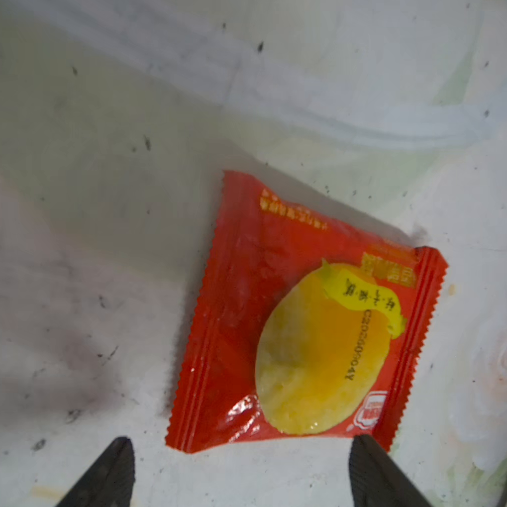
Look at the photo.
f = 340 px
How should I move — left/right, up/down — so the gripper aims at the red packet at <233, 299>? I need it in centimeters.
left: 0.2, then up: 3.2

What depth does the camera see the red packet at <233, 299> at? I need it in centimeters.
10.5

